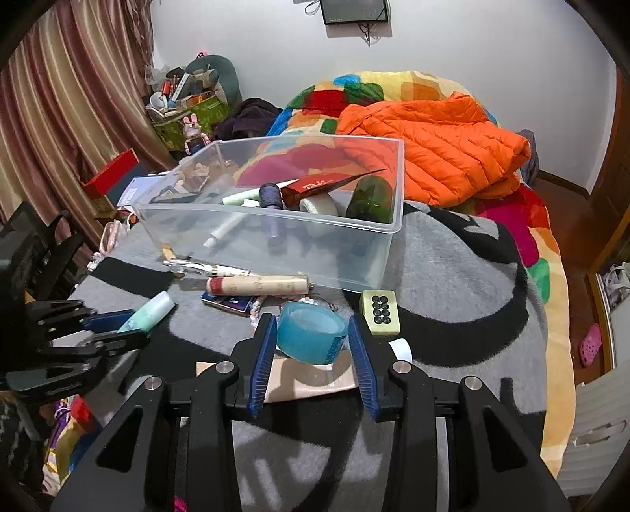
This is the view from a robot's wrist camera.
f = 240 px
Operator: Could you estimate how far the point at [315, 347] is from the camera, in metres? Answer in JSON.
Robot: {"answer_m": 0.11}
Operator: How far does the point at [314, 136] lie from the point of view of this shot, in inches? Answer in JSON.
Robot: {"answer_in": 10}
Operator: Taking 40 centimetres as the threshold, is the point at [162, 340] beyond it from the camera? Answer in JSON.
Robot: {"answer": false}
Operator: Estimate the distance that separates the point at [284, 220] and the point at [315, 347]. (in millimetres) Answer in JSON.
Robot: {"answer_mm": 82}
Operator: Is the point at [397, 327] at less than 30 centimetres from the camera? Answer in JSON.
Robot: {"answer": true}
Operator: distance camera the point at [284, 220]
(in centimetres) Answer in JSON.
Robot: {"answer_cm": 15}
